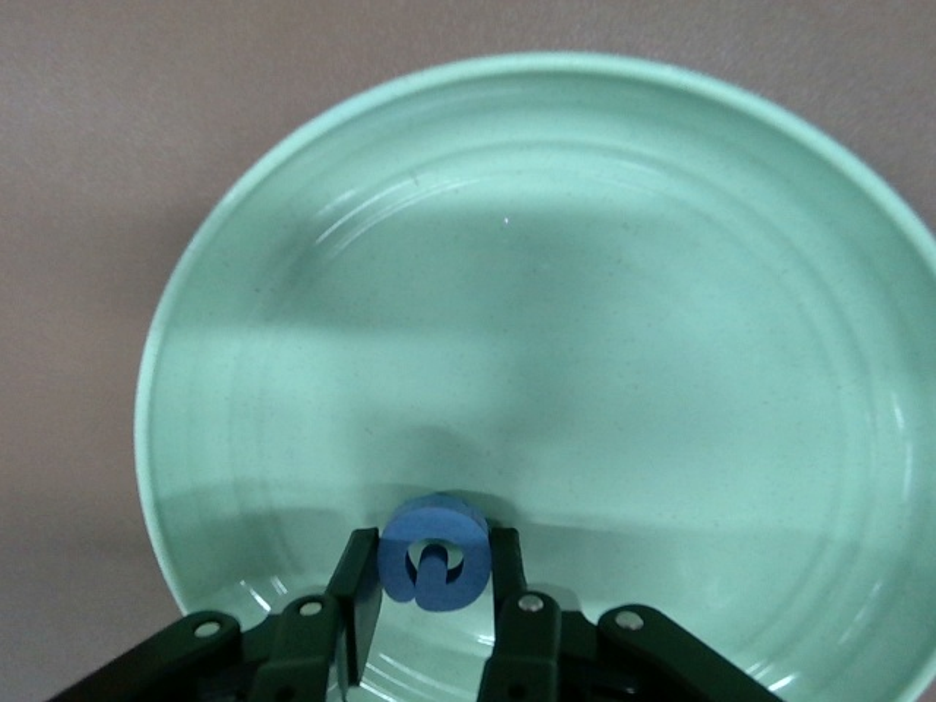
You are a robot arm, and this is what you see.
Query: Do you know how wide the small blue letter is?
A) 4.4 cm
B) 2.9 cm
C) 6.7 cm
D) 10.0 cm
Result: B) 2.9 cm
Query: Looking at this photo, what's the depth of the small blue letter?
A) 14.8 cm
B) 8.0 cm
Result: A) 14.8 cm
